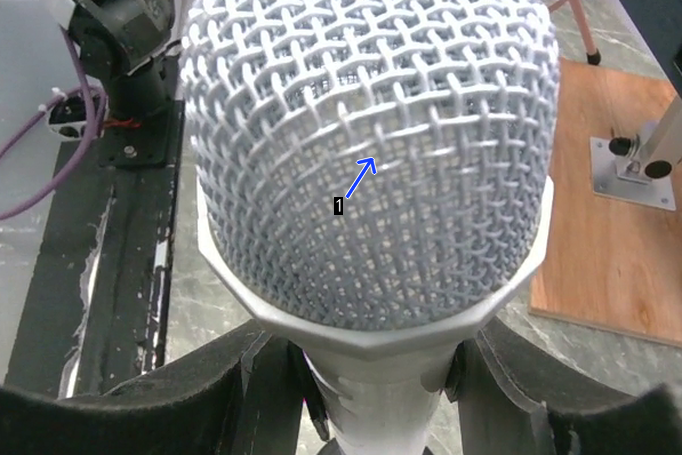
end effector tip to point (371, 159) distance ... 3.7 inches
